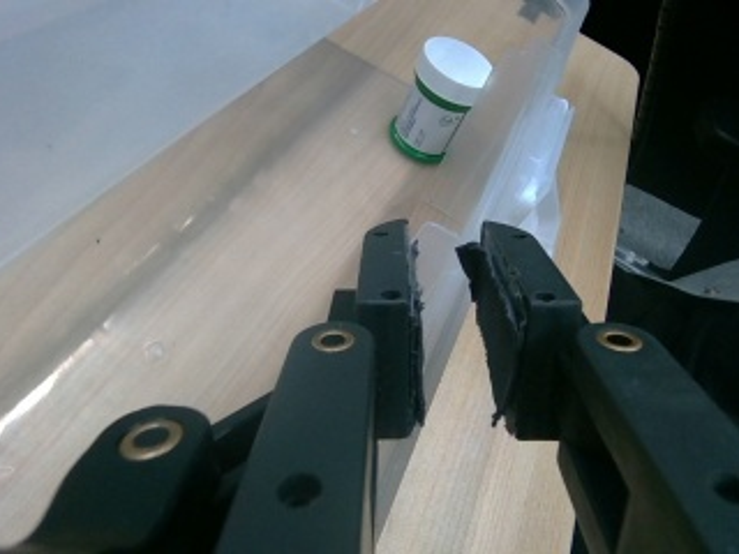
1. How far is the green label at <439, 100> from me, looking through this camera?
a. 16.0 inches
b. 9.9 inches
b
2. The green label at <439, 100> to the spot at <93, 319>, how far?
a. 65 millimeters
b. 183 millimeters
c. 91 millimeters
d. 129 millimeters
b
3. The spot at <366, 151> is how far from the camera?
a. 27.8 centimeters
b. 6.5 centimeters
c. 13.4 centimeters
a
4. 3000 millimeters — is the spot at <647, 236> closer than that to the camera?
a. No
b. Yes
b
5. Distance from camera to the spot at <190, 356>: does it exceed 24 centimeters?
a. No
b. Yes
a
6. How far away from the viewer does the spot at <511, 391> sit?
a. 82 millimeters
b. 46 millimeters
a
